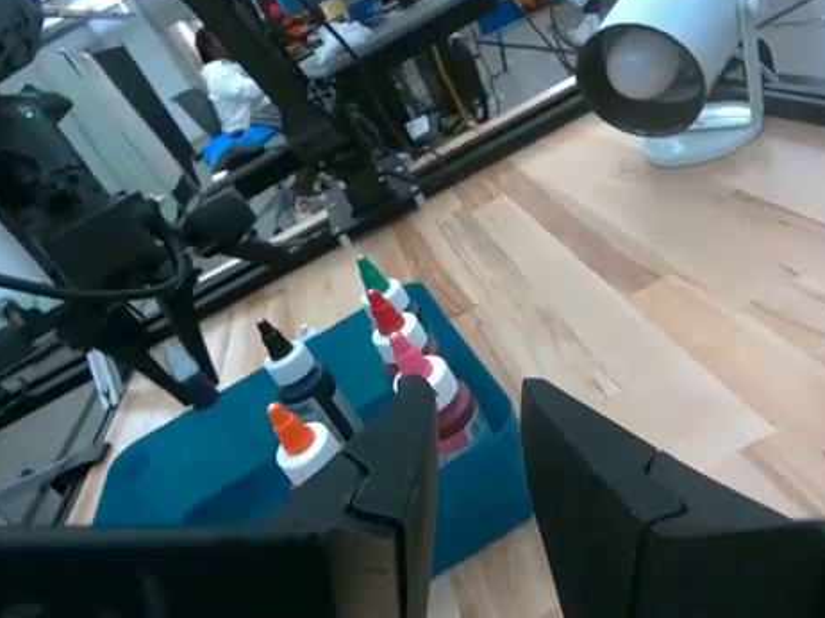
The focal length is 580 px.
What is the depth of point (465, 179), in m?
0.729
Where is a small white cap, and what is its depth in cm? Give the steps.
Location: (291, 367)
Endpoints: (272, 376), (309, 352)
Apparent size = √((309 − 272)² + (376 − 352)²) = 44 px
Actual size ≈ 2.6 cm
Depth = focal length × actual size ÷ apparent size = 580 × 2.6 ÷ 44 = 34.3 cm
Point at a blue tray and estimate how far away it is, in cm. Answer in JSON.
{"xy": [197, 476], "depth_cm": 43.1}
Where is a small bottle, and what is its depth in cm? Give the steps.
Location: (463, 427)
Endpoints: (398, 334), (469, 450)
Apparent size = √((469 − 398)² + (450 − 334)²) = 136 px
Actual size ≈ 6.4 cm
Depth = focal length × actual size ÷ apparent size = 580 × 6.4 ÷ 136 = 27.3 cm
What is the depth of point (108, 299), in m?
0.321
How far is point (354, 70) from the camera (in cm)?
115.2
